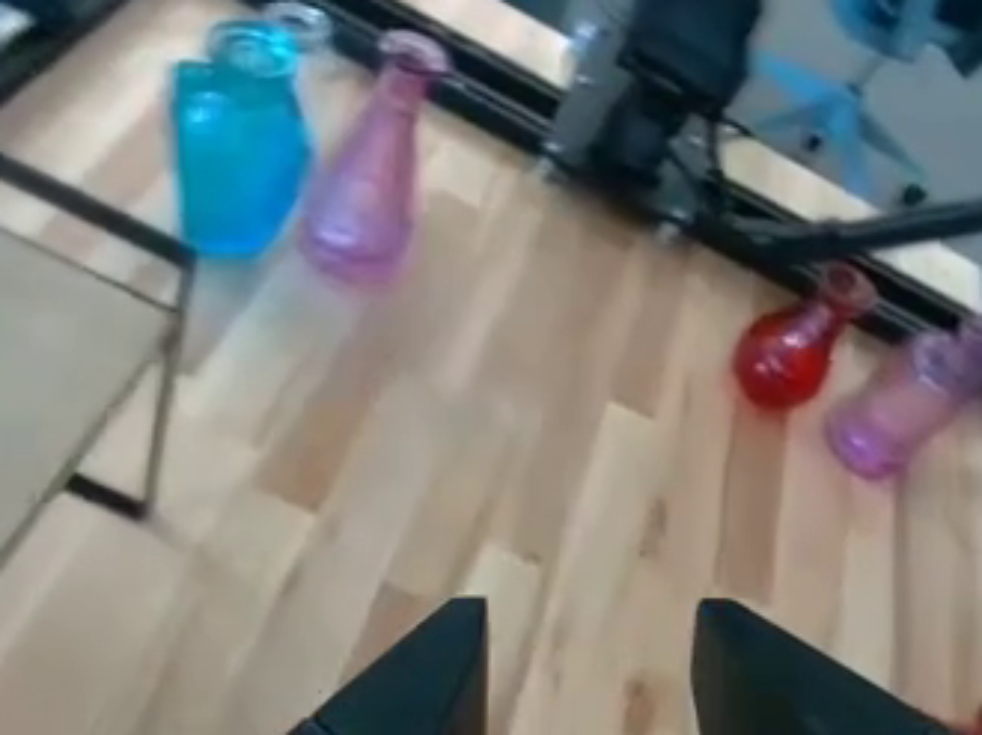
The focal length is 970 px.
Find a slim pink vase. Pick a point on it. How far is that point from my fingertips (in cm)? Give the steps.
Where the fingertips would meet: at (607, 644), depth ≈ 11.0 cm
Slim pink vase: at (364, 200), depth ≈ 56.7 cm
Forward = object depth - fingertip depth = 56.7 - 11.0 = 45.7 cm
Right of the fingertips ≈ -10.0 cm
Down from the fingertips ≈ -18.1 cm
Distance = √(forward² + right² + down²) = √(45.7² + (-10.0)² + (-18.1)²) = 50.2 cm
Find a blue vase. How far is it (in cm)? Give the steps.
Position in the image: (245, 150)
Opposite edges: (232, 21), (252, 255)
Size in the image = √((252 - 232)² + (255 - 21)²) = 235 px
True size ≈ 12.7 cm
Depth = focal length × true size / size in the image = 970 × 12.7 / 235 = 52.4 cm
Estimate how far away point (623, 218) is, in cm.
74.6
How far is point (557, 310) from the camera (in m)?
0.659
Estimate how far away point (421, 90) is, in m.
0.521
